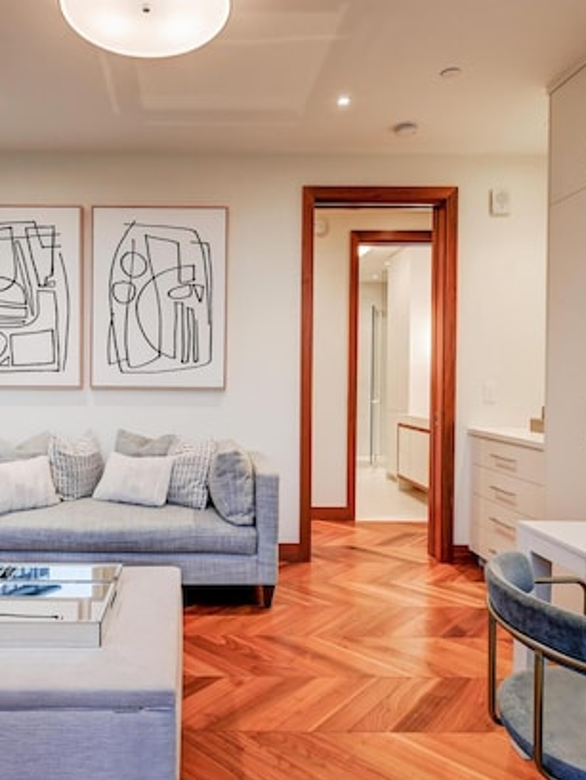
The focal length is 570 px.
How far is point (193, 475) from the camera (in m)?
3.180
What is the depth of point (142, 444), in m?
3.387
